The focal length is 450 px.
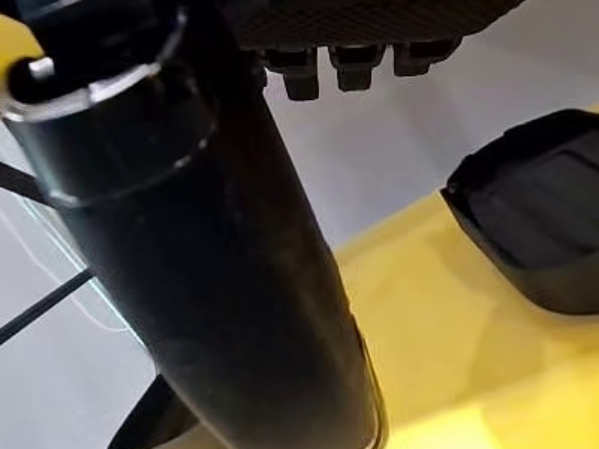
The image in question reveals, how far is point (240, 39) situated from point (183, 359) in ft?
0.16

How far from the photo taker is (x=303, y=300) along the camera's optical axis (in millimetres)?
66

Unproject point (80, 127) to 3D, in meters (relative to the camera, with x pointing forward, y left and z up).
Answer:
(0.048, 0.023, 0.010)

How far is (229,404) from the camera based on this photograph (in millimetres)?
71

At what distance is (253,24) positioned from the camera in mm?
65

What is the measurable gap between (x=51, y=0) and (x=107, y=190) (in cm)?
2.1

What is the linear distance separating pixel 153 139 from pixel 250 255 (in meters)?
0.02

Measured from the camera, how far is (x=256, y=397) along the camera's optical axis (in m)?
0.07

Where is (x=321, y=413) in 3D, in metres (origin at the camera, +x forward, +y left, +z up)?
(0.076, -0.003, -0.031)

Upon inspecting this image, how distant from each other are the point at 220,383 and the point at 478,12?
66 mm

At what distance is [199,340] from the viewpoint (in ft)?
0.21

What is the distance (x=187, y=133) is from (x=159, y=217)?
1.0 cm

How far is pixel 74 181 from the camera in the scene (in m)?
0.05

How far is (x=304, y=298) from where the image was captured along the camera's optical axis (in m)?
0.07

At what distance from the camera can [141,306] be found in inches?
2.39

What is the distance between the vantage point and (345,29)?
0.07 m

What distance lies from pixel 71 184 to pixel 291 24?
0.04 m

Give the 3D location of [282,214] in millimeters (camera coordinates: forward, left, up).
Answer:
(62, 2, 1)
